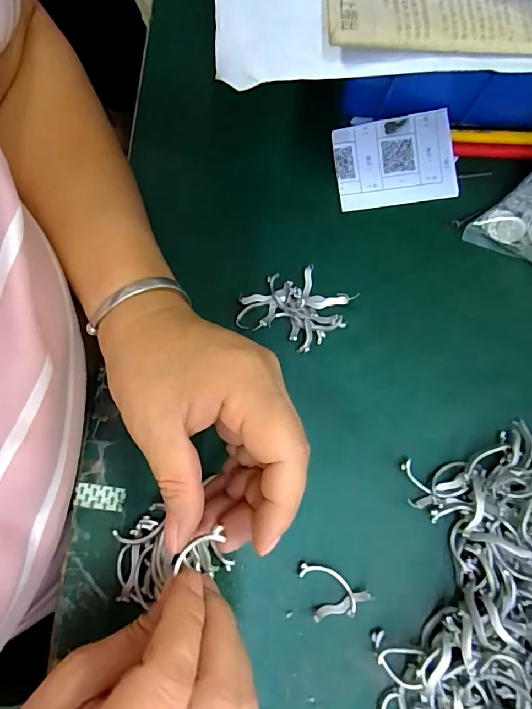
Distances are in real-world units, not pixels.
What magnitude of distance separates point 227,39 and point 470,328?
0.216 m

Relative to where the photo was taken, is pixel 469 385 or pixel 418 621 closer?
pixel 418 621

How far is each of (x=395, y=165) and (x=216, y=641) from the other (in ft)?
0.915

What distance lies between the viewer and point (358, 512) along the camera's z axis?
0.249 m

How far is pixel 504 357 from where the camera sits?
10.92 inches

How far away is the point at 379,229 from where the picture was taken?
28.3 cm

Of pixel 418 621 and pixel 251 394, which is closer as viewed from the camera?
pixel 251 394

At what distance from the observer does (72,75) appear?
0.766ft

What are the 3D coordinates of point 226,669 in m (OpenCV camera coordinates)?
(-0.015, 0.114, 0.159)

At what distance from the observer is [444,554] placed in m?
0.247

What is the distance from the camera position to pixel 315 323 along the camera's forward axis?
262 mm

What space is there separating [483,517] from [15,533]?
234 millimetres

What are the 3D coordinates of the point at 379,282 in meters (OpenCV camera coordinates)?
(0.070, -0.045, 0.275)

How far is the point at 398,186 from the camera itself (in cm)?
28.5

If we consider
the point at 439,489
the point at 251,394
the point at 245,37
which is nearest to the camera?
the point at 251,394

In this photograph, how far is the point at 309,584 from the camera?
239 mm

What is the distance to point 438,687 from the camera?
225 millimetres

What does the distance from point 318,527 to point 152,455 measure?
0.374ft

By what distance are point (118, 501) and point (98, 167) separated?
0.605 feet

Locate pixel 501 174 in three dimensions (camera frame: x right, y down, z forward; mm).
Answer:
(151, -116, 290)

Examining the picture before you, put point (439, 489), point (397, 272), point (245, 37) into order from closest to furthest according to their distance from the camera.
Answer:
point (245, 37)
point (439, 489)
point (397, 272)

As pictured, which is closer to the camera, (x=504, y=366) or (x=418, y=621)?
(x=418, y=621)

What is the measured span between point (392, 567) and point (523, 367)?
14.3cm
